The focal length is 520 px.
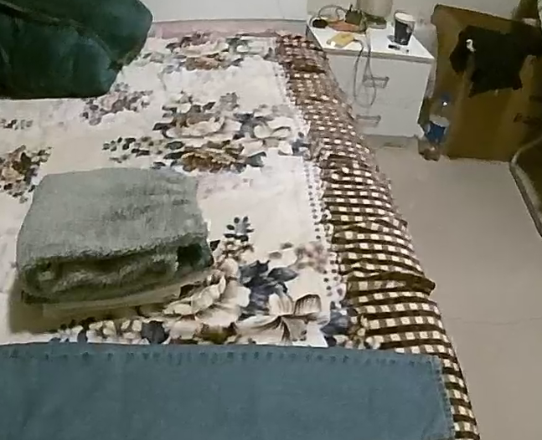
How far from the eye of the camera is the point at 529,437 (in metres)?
1.327

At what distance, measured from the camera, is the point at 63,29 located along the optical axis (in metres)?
1.387

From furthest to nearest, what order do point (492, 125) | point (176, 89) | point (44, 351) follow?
point (492, 125)
point (176, 89)
point (44, 351)

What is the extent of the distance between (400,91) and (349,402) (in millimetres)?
1500

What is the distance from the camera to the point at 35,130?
4.096 ft

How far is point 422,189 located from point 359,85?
1.569 ft

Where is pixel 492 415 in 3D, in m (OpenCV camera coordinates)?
(0.677, 0.541, 1.368)

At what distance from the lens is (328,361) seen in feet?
2.586

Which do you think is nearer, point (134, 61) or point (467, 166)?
point (134, 61)

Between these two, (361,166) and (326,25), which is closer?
(361,166)

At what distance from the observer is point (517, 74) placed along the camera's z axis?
178.2 centimetres

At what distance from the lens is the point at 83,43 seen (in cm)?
140.2

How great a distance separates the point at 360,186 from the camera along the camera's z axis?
1.131 meters

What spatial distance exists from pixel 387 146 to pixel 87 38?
1302mm

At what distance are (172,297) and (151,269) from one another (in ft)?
0.283

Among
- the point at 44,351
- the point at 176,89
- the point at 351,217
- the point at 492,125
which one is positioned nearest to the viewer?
the point at 44,351

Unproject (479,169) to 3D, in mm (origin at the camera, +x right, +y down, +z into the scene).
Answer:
(931, -271, 2207)

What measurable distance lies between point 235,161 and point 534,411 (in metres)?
1.162

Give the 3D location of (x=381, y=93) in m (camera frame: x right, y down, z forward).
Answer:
(0.428, -0.511, 1.958)

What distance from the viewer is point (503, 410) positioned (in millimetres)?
1383

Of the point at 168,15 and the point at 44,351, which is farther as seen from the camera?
the point at 168,15

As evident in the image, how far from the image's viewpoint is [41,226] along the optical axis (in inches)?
29.39

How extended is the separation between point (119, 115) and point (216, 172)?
0.374 m
